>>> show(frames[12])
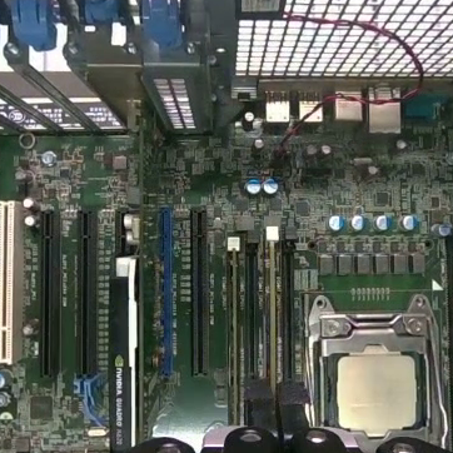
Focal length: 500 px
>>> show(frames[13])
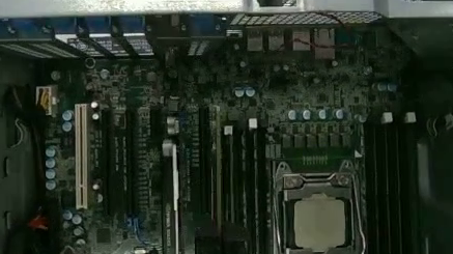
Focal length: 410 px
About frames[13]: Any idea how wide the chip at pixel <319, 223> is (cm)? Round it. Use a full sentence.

Side to side, the width of the chip at pixel <319, 223> is about 4 cm.

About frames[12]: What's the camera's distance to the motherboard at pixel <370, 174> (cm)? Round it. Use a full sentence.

The motherboard at pixel <370, 174> is at a depth of 28 cm.

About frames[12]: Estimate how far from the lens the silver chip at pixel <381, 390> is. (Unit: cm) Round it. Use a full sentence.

The distance from the camera to the silver chip at pixel <381, 390> is 27 cm.

